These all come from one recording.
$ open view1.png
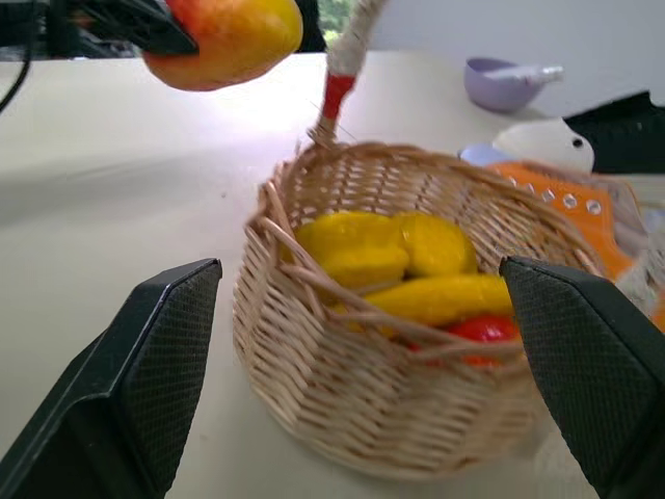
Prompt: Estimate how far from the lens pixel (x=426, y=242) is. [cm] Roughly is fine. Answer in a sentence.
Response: That's 29cm.

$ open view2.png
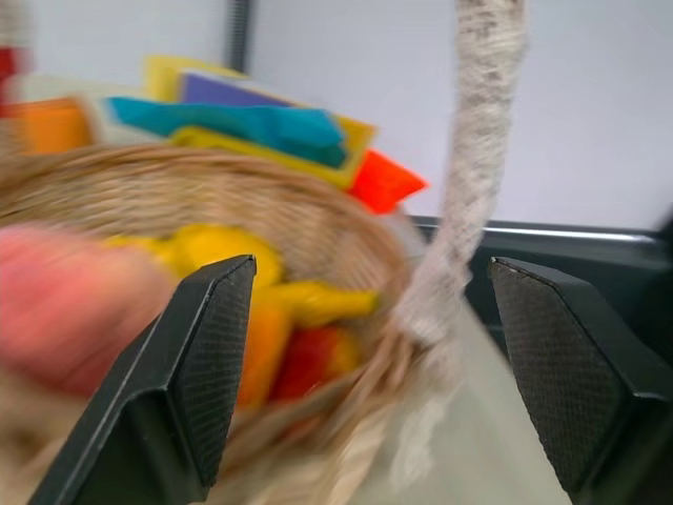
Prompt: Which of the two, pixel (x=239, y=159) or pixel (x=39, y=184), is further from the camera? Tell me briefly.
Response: Pixel (x=239, y=159), by depth.

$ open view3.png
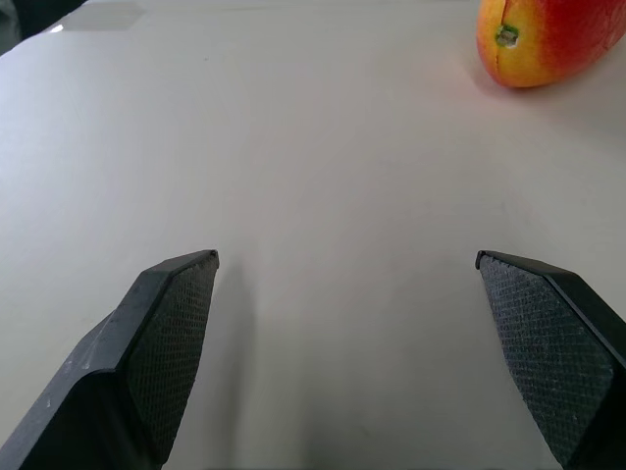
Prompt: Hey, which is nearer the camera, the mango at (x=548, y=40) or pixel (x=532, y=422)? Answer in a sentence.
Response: Pixel (x=532, y=422) is in front.

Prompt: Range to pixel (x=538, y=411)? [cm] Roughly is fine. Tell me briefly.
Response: Around 7cm.

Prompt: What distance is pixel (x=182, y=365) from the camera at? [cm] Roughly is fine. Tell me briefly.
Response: 8cm or so.

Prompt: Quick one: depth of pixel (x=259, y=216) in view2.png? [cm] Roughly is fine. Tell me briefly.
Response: Roughly 27cm from the viewpoint.

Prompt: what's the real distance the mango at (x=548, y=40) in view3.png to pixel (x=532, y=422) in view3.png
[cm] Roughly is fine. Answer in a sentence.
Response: The distance is about 14cm.

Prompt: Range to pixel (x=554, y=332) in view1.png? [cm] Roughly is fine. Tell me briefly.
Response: 8cm.

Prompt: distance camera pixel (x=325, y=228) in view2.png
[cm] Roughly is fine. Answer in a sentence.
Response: It's 27cm away.

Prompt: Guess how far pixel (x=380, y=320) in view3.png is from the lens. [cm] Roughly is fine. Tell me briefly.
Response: Looks like 11cm.

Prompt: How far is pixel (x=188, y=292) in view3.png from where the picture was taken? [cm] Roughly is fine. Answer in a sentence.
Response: The camera is 8cm from pixel (x=188, y=292) in view3.png.

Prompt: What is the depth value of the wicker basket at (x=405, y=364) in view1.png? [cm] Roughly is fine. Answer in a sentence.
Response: The wicker basket at (x=405, y=364) in view1.png sits about 16cm away.

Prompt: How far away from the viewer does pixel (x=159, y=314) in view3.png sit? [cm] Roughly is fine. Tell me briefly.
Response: Approximately 7cm.

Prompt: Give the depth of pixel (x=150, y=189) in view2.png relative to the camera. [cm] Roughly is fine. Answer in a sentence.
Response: The depth is 26cm.

